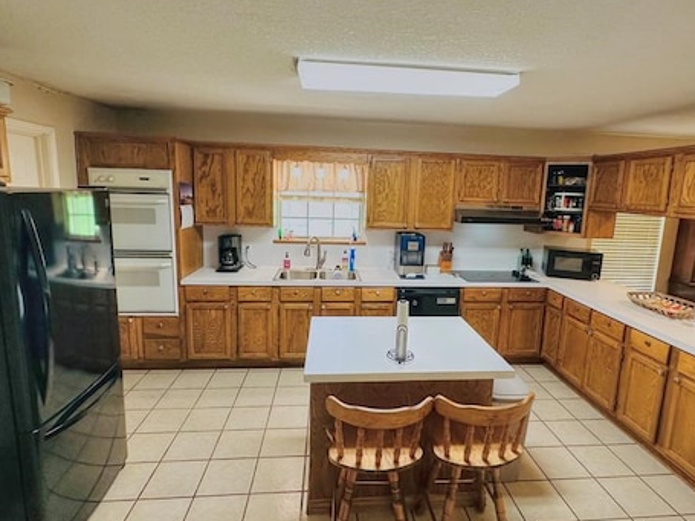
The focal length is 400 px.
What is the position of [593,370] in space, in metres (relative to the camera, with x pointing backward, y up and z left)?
(-3.42, -0.95, -2.14)

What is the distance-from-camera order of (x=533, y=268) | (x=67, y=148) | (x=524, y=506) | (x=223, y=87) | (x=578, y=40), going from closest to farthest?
(x=578, y=40) < (x=524, y=506) < (x=223, y=87) < (x=67, y=148) < (x=533, y=268)

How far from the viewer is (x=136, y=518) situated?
2303mm

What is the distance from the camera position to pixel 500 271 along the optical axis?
4.68 m

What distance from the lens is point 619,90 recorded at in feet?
8.28

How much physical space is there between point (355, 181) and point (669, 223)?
147 inches

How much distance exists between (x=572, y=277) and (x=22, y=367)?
457cm

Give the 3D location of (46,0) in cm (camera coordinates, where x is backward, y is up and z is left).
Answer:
(-160, 101, 116)

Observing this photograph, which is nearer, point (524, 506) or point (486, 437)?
point (486, 437)

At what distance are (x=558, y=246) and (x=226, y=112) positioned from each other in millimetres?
3946

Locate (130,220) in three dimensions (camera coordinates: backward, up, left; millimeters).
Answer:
(-3765, 366, 1949)

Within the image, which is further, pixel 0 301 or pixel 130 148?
pixel 130 148

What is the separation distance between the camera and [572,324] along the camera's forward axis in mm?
3731

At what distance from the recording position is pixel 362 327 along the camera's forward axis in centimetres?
272

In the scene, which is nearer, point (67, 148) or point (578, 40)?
point (578, 40)

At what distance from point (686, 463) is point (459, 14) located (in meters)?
3.01

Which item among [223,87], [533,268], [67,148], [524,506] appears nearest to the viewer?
[524,506]

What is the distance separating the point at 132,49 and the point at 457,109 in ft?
7.90

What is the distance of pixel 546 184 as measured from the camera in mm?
4233

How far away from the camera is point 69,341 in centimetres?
205

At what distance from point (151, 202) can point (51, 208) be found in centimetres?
185

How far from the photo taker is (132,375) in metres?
3.99

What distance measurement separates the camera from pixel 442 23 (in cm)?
162
